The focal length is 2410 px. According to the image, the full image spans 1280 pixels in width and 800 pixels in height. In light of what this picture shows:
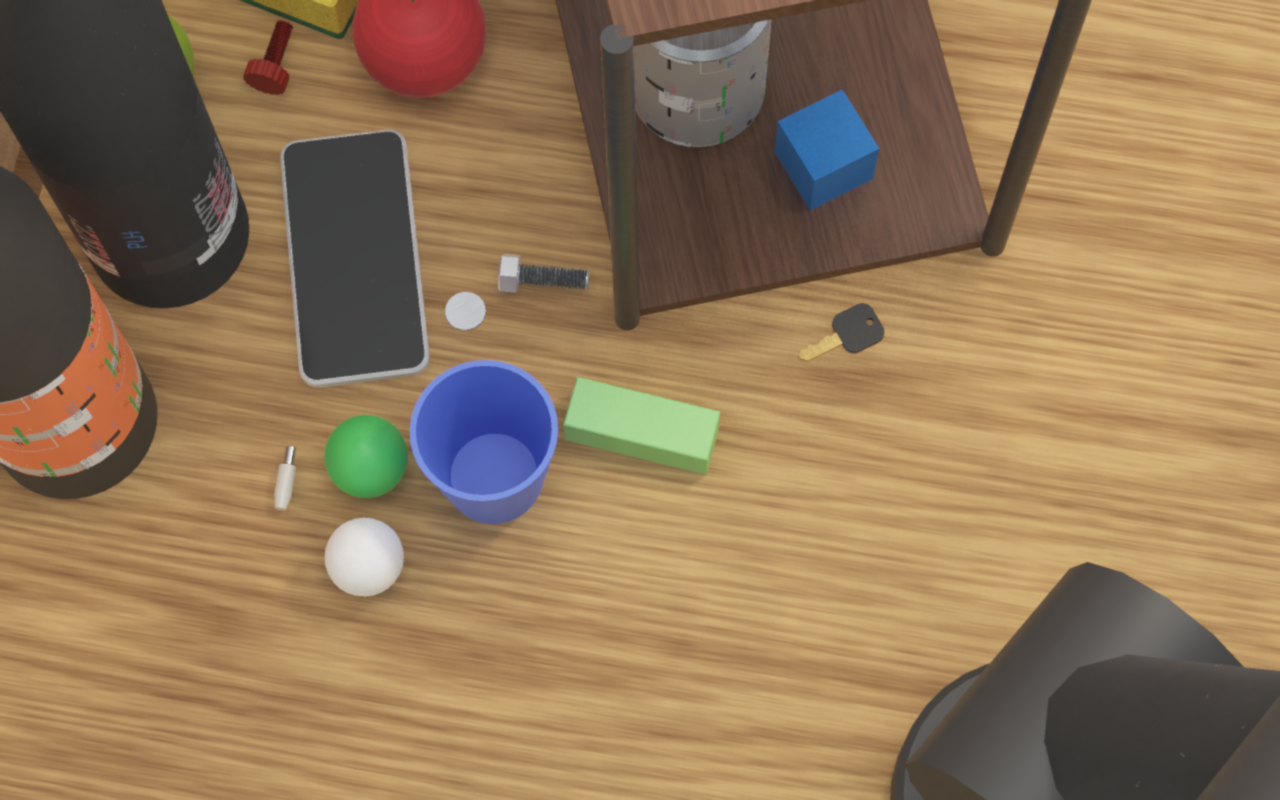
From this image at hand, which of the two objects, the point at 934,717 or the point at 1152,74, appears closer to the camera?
the point at 934,717

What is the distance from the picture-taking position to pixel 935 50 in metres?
1.323

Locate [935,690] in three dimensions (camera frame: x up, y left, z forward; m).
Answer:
(-0.147, -0.149, 1.217)

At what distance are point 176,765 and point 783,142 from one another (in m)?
0.450

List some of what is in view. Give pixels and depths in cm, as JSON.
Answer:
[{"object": "ball", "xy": [364, 557], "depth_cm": 120.2}, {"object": "can", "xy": [702, 84], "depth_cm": 122.9}]

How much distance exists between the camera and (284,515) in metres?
1.250

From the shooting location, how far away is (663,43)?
1205mm

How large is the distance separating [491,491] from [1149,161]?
0.401 m

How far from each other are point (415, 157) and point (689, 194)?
0.152m

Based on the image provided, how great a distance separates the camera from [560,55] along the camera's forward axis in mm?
1335

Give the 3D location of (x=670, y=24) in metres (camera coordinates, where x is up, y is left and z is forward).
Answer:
(0.153, -0.012, 0.982)

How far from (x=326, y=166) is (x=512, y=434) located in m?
0.185

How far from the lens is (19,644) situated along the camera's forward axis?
4.032 feet

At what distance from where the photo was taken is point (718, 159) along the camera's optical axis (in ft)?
4.275

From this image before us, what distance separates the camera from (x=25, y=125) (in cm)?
108.4

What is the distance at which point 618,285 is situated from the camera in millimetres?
1223

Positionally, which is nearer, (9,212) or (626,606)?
(9,212)
